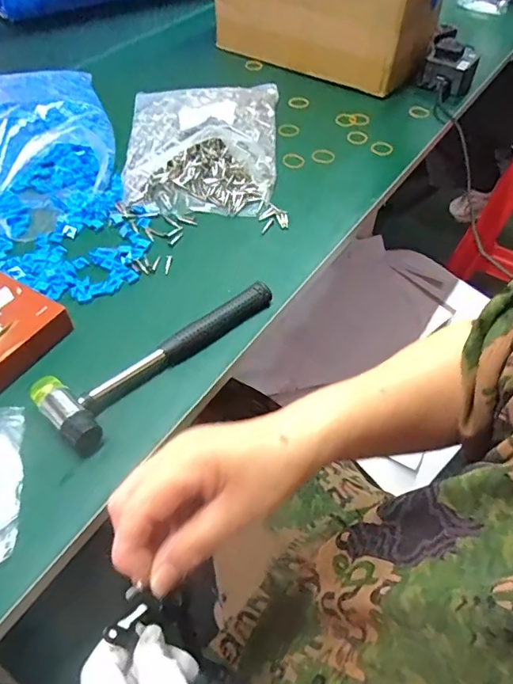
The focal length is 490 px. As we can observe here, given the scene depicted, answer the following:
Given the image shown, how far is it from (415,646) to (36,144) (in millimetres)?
625

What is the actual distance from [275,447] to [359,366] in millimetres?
739

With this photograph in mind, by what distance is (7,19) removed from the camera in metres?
1.019

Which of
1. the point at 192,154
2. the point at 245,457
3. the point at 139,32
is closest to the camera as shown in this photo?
the point at 245,457

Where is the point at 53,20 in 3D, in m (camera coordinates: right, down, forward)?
(-0.428, -0.678, 1.039)

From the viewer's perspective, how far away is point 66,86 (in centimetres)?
73.5

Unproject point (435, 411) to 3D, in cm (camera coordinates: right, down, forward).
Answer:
(13.5, 5.2, 37.4)

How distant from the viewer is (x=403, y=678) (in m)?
0.230

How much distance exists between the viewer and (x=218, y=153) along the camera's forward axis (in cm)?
67.5

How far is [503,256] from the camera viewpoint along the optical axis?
1.481m

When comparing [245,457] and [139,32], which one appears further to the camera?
[139,32]

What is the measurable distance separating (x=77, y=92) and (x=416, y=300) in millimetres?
802

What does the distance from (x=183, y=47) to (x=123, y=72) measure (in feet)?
0.530

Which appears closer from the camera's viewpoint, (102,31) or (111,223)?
(111,223)

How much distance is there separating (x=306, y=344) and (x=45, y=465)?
68.0 centimetres

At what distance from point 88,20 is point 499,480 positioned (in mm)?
1204

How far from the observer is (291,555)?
486 millimetres

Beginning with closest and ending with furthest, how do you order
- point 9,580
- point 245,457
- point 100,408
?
point 245,457, point 9,580, point 100,408

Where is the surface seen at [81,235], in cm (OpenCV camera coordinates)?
(-20.8, -12.6, 58.4)

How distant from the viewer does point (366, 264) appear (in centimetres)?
117.4

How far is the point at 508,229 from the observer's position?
1.785 m

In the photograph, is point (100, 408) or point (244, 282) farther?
point (244, 282)

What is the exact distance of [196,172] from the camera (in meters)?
0.663
